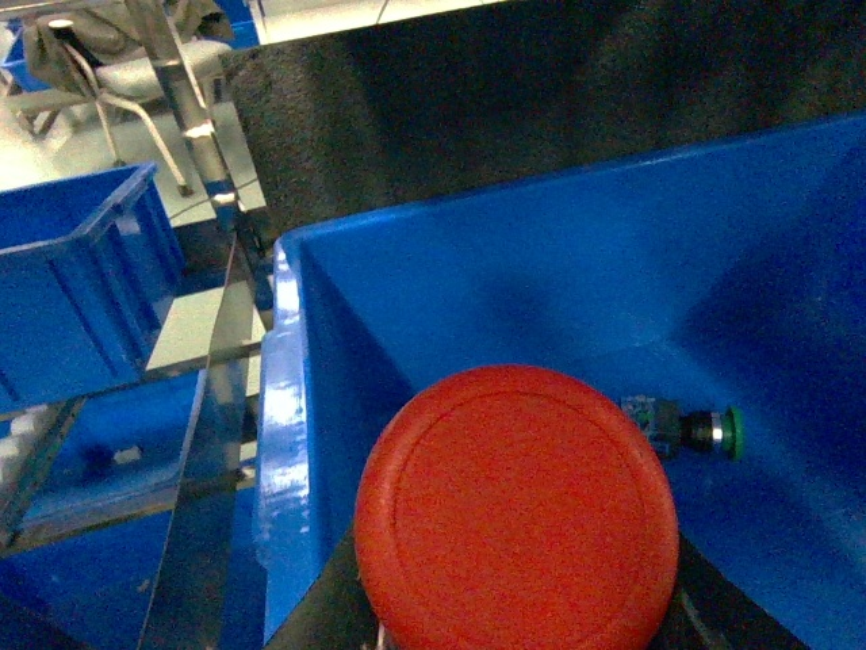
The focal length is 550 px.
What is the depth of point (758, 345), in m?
0.456
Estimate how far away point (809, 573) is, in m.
0.309
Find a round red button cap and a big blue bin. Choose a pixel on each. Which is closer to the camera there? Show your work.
Round red button cap: pixel (516, 517), depth ~ 6.4 cm
Big blue bin: pixel (693, 276), depth ~ 44.6 cm
Depths: 6.4 < 44.6
Answer: round red button cap
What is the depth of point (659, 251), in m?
0.422
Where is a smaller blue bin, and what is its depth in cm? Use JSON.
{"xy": [91, 260], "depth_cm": 52.7}
